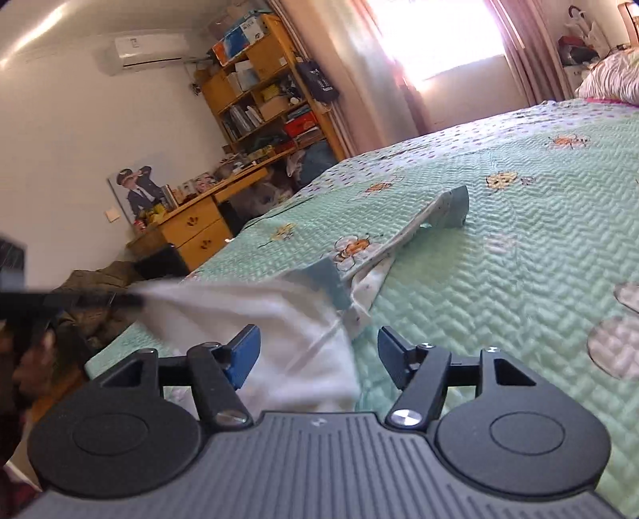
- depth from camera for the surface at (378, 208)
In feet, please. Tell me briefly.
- That's 2.3 feet.
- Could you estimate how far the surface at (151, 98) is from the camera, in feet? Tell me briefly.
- The camera is 6.4 feet from the surface at (151, 98).
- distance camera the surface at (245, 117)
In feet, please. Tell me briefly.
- Around 7.9 feet.
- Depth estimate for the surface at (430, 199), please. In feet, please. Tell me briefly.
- I'd say 2.0 feet.
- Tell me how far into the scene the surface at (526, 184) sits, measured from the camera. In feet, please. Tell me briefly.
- About 1.5 feet.
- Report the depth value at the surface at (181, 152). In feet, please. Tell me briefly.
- 7.1 feet, roughly.
